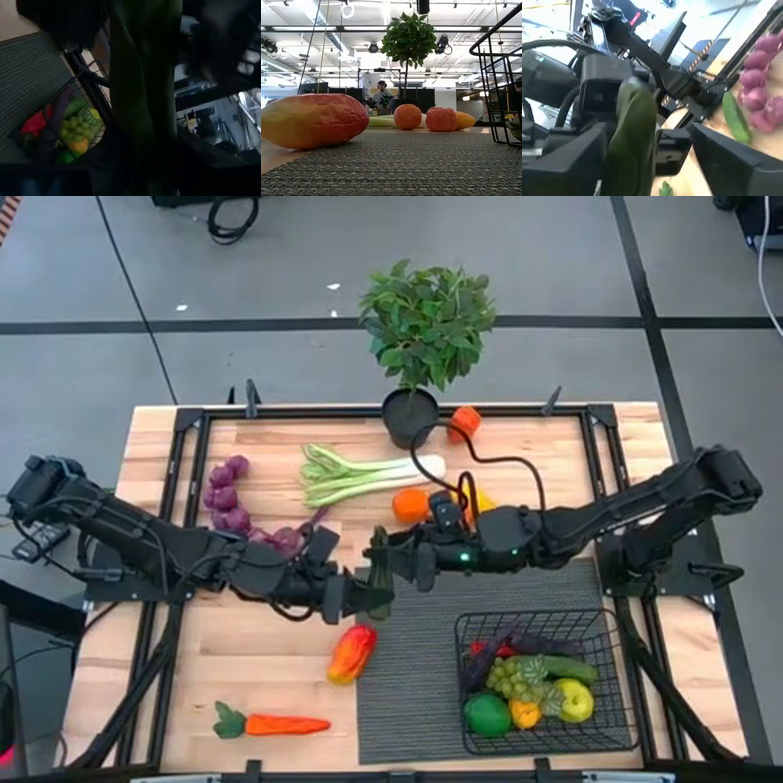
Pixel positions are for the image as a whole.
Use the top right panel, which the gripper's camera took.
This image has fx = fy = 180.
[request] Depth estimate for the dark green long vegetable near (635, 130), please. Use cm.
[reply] around 8.9cm
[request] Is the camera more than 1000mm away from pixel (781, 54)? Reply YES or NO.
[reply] NO
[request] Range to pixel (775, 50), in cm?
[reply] around 45.7cm
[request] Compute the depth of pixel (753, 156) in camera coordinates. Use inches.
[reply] around 2.7in
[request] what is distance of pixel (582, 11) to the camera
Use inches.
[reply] around 38.6in
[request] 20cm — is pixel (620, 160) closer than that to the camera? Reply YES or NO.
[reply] YES
